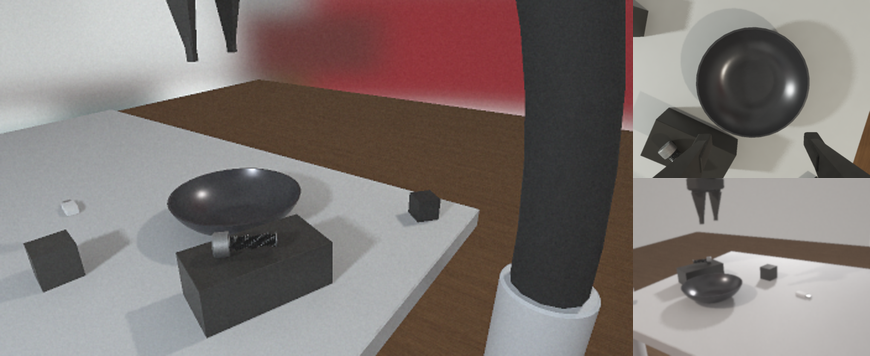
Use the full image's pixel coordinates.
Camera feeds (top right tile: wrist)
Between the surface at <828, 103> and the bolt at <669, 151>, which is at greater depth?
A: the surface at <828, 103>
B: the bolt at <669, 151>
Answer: A: the surface at <828, 103>
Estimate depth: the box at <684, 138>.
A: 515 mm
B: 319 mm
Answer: B: 319 mm
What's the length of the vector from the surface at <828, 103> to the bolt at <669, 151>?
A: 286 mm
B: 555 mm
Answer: A: 286 mm
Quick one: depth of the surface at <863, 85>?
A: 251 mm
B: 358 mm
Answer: B: 358 mm
